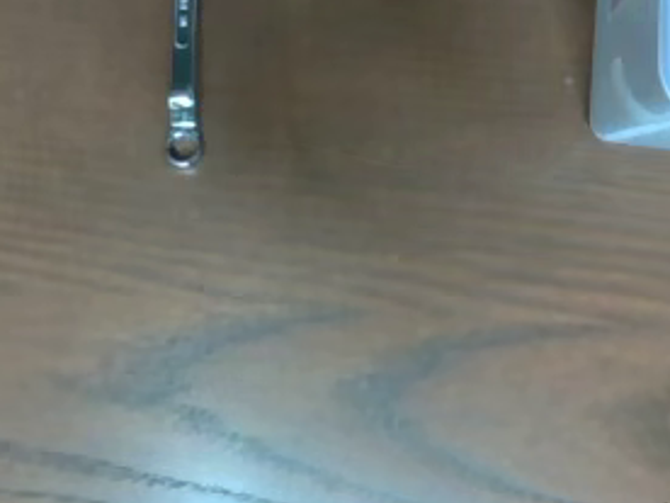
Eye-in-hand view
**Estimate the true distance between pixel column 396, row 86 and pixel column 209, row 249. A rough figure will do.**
About 10 cm

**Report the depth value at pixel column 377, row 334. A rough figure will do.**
About 33 cm

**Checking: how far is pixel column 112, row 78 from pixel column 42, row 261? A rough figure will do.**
About 8 cm

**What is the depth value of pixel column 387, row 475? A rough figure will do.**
About 32 cm

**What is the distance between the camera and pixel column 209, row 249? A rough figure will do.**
About 32 cm

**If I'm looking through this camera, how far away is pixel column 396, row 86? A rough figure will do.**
About 33 cm

